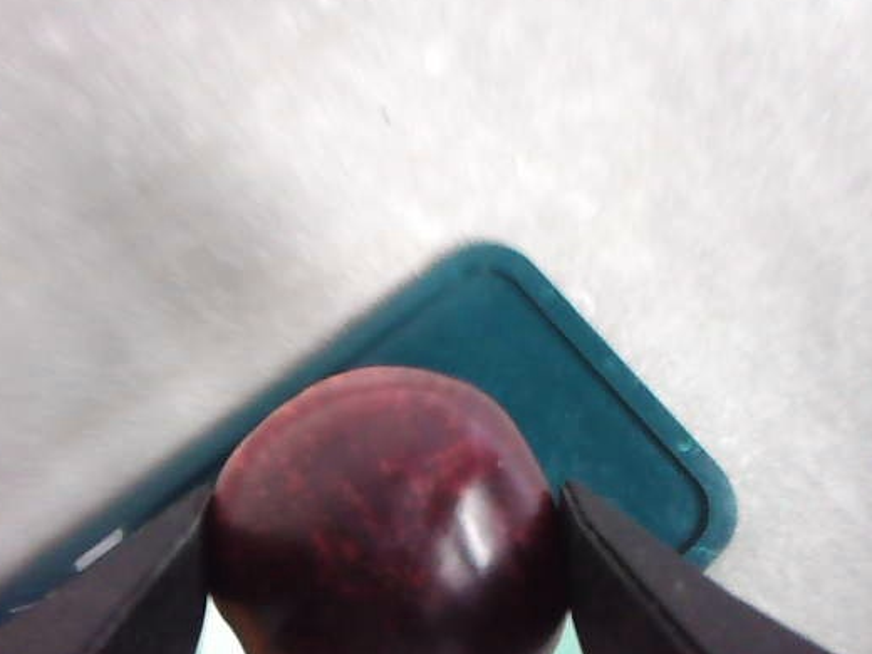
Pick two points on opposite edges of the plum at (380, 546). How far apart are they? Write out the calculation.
True size: about 5.2 cm
Edges: (207, 546), (557, 546)
Apparent size = 557 - 207 = 350 px
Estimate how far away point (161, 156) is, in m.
0.343
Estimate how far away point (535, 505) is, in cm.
11.2
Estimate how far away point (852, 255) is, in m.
0.360
